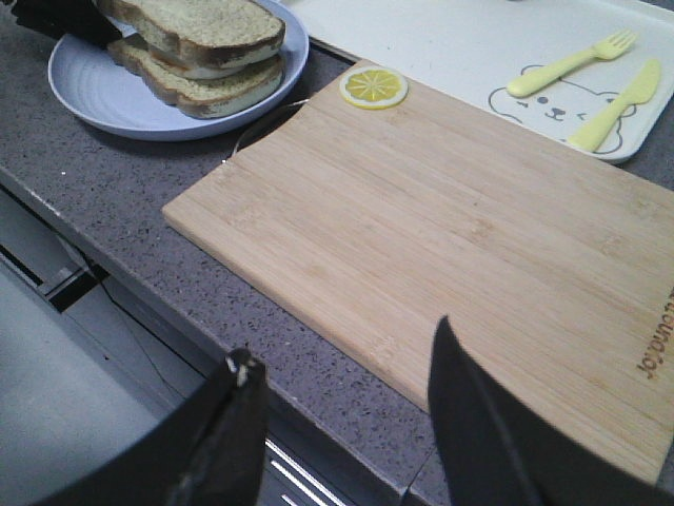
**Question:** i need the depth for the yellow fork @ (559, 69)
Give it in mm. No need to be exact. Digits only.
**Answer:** 474

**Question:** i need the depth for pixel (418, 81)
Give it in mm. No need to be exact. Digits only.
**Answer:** 455

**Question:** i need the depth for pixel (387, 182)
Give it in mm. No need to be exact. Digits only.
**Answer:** 380

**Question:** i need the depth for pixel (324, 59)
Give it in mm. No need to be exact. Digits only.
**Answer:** 507

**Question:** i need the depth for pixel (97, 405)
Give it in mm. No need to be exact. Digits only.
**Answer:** 1160

